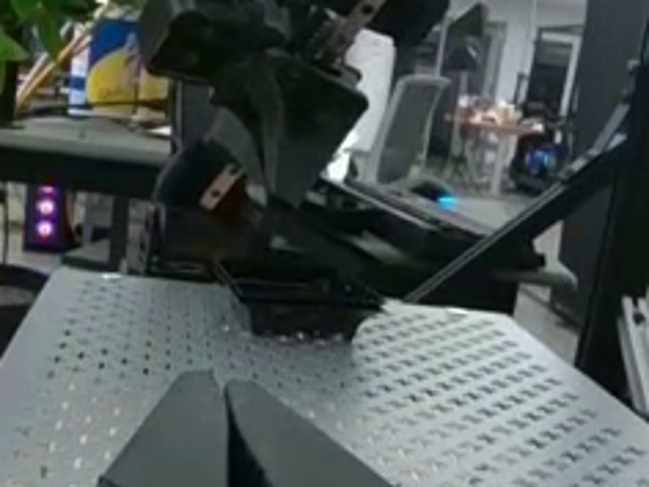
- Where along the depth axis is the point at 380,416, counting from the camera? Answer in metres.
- 0.285 m, roughly.
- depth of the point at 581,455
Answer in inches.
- I'd say 11.0 in.
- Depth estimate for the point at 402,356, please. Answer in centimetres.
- I'd estimate 35.0 cm.
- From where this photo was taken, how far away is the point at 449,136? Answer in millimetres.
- Close to 4217 mm.
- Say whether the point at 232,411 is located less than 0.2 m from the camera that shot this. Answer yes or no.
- yes
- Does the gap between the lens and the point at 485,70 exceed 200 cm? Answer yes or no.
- yes
